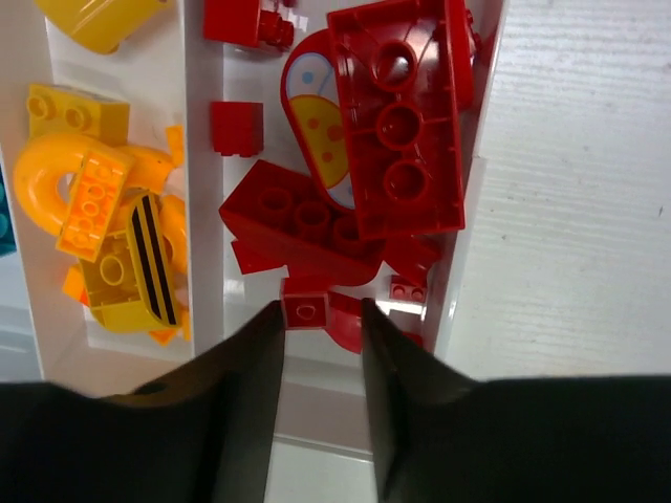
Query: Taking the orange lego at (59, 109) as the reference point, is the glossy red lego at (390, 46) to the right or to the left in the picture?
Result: right
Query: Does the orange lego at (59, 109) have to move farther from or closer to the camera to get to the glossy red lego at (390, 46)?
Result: closer
